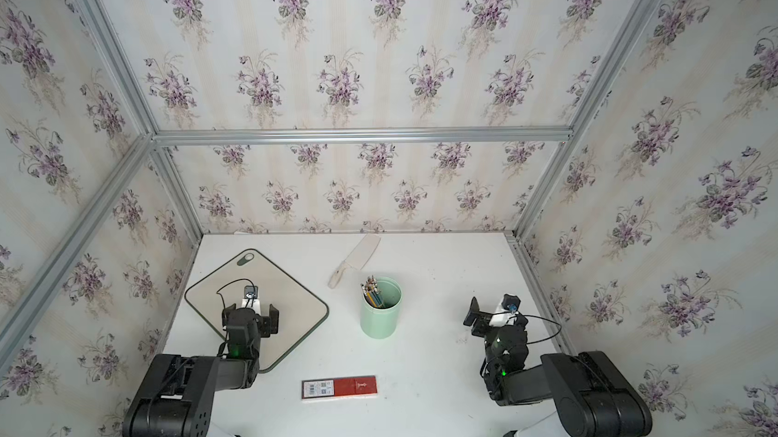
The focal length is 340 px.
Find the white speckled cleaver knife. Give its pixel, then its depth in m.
(358, 258), 1.162 m
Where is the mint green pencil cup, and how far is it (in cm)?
(377, 323), 88.8 cm
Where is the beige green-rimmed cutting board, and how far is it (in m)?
(300, 312), 1.007 m
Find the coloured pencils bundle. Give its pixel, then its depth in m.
(374, 296), 0.862 m
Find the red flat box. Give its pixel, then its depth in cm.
(312, 388), 86.0 cm
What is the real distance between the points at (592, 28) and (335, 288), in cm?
92.5
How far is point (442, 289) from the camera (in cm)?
109.1
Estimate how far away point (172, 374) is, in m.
0.516
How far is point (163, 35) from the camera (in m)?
0.791
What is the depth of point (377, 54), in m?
0.839
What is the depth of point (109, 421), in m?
0.805
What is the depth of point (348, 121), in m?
0.971
